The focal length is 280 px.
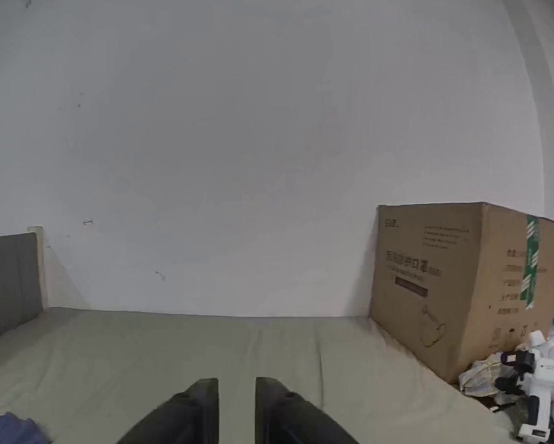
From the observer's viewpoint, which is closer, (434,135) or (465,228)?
(465,228)

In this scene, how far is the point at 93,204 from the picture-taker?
1.030 meters

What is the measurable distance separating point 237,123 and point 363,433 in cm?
111.1

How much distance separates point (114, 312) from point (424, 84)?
5.943 ft

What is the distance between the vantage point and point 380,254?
1.181 metres

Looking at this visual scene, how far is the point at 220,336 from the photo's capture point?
0.882 meters

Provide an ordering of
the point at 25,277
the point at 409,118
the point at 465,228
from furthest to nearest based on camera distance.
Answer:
the point at 409,118, the point at 25,277, the point at 465,228

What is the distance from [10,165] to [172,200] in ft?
2.967

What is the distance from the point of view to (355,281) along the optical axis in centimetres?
120.1

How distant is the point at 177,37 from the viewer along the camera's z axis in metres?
1.075

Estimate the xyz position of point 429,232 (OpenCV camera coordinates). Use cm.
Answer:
(50.0, 1.9, 85.2)

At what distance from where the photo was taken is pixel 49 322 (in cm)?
80.3

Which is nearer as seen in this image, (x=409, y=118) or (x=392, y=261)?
(x=392, y=261)

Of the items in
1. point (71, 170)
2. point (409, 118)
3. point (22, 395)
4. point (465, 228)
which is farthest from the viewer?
point (409, 118)

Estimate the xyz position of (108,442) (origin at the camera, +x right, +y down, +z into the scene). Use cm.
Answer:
(-28.9, 38.4, 32.9)

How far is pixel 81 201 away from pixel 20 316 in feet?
1.835

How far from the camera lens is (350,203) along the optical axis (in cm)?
119.2

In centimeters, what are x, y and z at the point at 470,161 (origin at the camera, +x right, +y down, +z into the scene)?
(101.0, -34.7, 126.2)

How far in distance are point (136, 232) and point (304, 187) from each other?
718mm

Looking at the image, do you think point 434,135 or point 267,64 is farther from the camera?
point 434,135

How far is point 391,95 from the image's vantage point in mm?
1210

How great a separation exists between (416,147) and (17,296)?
6.038ft

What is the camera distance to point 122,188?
1.050 metres
